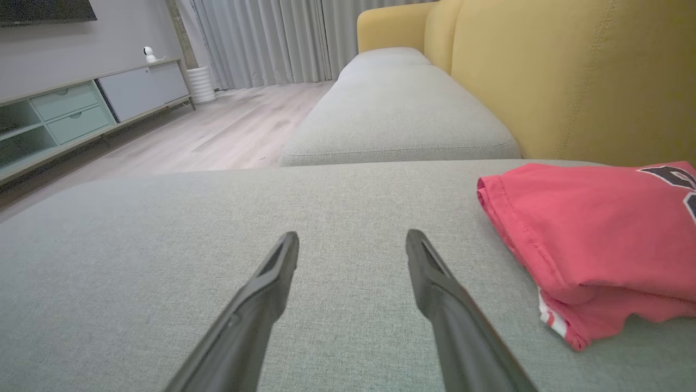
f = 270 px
**Question:** Where in the image can you see the garment?
**Answer:** [592, 233]

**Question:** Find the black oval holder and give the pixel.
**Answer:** There isn't a black oval holder in this view.

